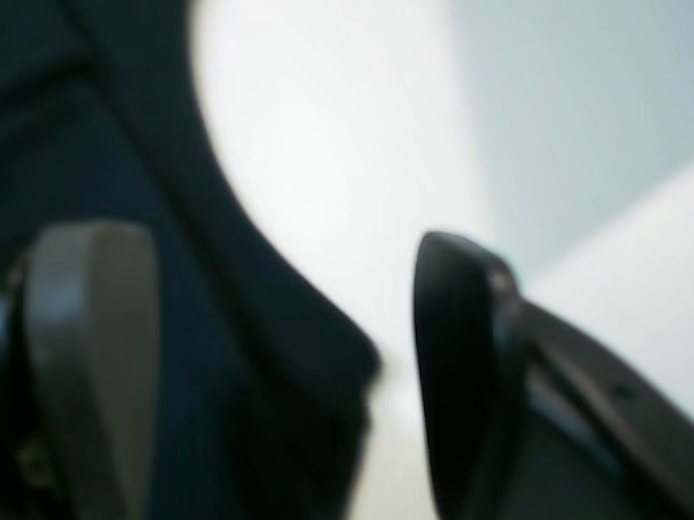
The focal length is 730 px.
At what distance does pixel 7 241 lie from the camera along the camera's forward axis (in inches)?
6.68

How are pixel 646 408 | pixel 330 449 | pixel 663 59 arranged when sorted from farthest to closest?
pixel 663 59 → pixel 330 449 → pixel 646 408

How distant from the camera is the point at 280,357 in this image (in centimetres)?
17.6

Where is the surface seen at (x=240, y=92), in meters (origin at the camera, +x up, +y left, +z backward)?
(0.045, 0.030, -0.205)

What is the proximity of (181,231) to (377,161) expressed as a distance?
0.196ft

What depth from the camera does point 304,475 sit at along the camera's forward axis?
0.167 m

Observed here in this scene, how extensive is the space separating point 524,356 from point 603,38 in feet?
0.630

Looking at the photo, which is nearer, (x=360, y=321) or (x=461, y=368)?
(x=461, y=368)

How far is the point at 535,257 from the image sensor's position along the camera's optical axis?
0.211 meters

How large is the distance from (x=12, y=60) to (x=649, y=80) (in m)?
0.191

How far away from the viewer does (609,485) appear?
71 millimetres

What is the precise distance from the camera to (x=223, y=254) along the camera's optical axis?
18.3 cm

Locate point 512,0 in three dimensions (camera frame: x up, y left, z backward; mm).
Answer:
(81, -51, -246)

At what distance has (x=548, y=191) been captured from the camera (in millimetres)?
221

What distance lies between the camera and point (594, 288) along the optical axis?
8.35 inches

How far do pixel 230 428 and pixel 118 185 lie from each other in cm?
6.7

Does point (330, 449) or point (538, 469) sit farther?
point (330, 449)

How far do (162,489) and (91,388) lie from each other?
0.277 ft

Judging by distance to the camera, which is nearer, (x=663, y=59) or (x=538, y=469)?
(x=538, y=469)

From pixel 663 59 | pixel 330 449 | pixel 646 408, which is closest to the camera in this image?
pixel 646 408

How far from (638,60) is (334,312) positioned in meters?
0.138

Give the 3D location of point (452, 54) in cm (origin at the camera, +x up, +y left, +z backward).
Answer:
(6.1, -3.1, -23.1)

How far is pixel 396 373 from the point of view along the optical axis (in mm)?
186
